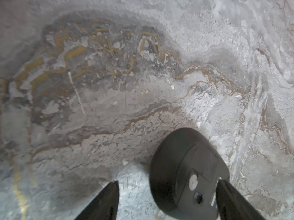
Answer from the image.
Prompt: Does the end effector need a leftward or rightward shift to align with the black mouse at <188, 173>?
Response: right

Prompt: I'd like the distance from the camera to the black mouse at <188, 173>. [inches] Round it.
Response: 4 inches

